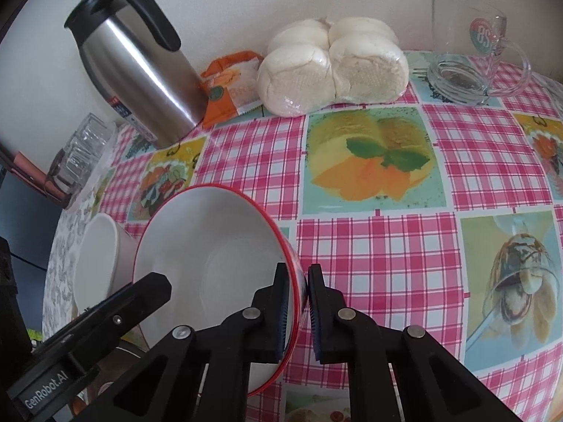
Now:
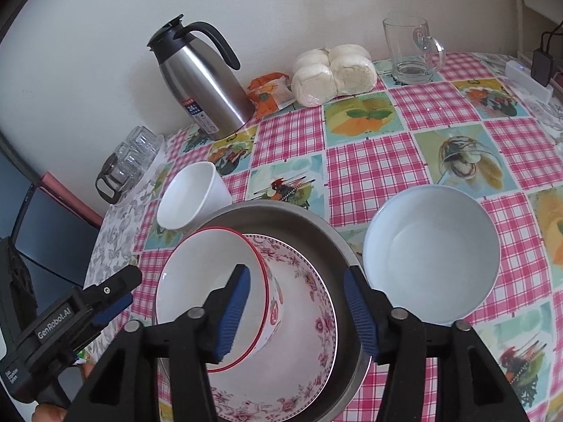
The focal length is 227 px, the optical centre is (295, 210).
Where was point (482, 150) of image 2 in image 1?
[546, 267]
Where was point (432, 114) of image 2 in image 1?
[492, 179]
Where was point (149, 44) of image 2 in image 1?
[66, 24]
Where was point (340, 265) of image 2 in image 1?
out of view
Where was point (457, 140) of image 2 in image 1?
[520, 244]
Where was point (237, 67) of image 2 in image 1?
[176, 47]
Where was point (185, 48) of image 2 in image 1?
[109, 23]
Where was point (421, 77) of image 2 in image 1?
[472, 95]
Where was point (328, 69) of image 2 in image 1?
[323, 56]
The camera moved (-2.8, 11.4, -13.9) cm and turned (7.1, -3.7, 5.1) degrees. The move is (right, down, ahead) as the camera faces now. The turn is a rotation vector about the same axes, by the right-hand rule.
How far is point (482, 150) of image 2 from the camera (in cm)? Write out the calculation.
In image 1: (546, 267)
Lens distortion: too large to triangulate
Estimated depth ≈ 20.9 cm
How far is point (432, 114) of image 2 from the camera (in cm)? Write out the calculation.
In image 1: (492, 179)
Lens distortion: too large to triangulate
Estimated depth ≈ 26.6 cm
